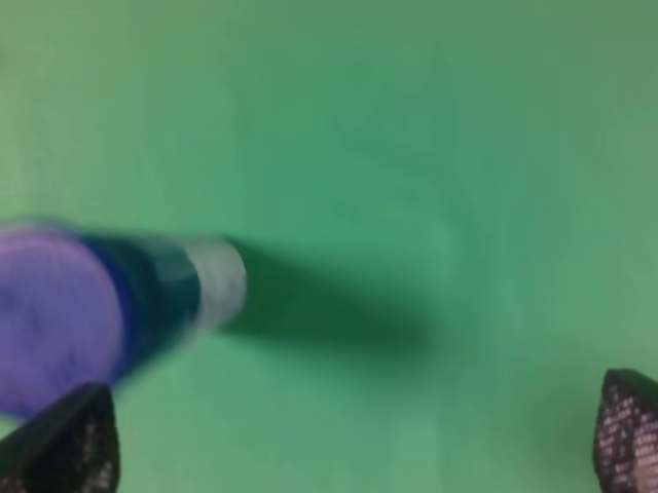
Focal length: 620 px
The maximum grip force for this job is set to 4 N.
Find the distance between the blurred bottle at (103, 303) and the camera. (Unit: m) Use a full sentence.
From the lens, the blurred bottle at (103, 303) is about 0.178 meters away.
Report the depth value at the point at (283, 185). (Unit: m) Use a full sentence.
From the lens, the point at (283, 185) is about 0.341 meters away.
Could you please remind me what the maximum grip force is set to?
4 N
How much distance separates the camera from the point at (118, 343) (m)? Use a full sentence.
The camera is separated from the point at (118, 343) by 0.178 meters.
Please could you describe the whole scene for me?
A blurry object with a round purple-blue end, a dark teal middle and a whitish far end sits at the left, casting a shadow across a plain green surface. Dark, speckled gripper tips show at the lower left and lower right edges.
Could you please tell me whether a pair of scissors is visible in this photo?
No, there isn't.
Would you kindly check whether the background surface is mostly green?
Yes, the background surface is mostly green.
How much distance separates the camera from the point at (305, 335) (m)? Tell me briefly.
The point at (305, 335) sits 0.341 meters from the camera.
